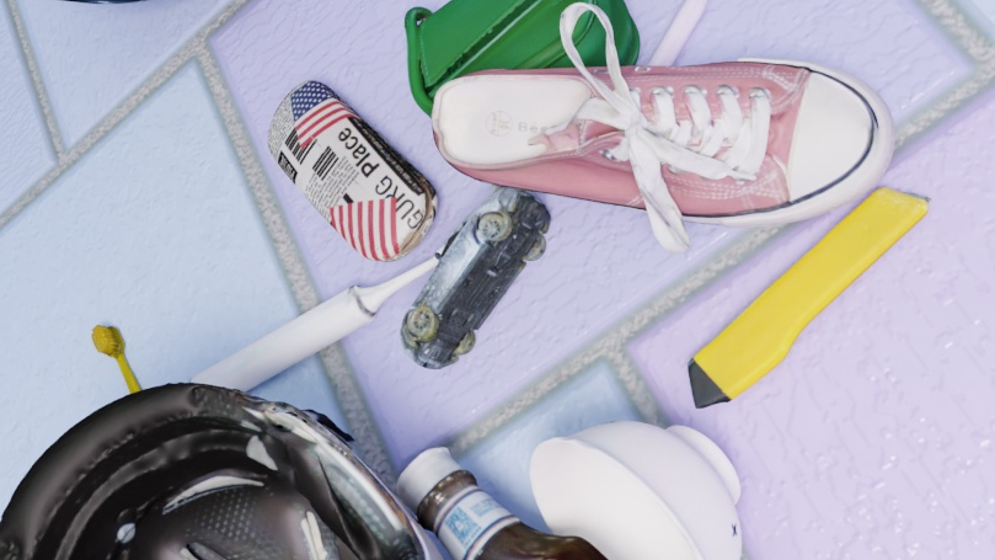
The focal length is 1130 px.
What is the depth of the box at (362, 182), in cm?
73.5
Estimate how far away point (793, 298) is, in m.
0.568
